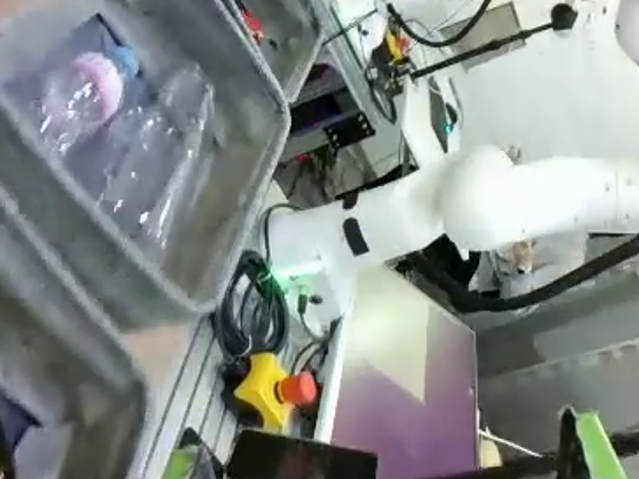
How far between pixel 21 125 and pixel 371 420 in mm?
775

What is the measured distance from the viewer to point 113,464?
33.6cm

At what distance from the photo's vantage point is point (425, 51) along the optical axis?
2.54m

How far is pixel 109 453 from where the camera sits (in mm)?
346

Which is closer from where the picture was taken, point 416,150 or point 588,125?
point 416,150

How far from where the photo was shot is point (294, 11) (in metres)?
0.86

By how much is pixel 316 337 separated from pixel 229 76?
525mm

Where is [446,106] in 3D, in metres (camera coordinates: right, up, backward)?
(0.551, 0.589, -2.711)

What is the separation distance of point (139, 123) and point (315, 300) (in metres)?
0.51

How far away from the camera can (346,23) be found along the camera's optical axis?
1.80m

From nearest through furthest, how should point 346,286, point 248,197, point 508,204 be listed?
point 248,197 → point 508,204 → point 346,286

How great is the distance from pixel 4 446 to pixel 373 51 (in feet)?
5.95

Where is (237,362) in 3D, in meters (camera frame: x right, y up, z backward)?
(-0.106, -0.157, -0.802)

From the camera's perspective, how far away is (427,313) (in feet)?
4.11

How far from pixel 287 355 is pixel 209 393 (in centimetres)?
19.7

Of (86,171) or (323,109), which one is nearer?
(86,171)

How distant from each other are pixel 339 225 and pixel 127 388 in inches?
23.18

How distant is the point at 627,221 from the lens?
2.624 feet

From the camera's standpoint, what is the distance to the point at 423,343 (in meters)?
1.18

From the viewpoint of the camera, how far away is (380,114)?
1894 millimetres

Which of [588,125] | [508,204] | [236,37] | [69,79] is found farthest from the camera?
[588,125]

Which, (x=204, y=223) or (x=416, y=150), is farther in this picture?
(x=416, y=150)

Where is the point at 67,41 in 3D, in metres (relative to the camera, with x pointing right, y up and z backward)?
(-0.207, 0.164, -0.480)
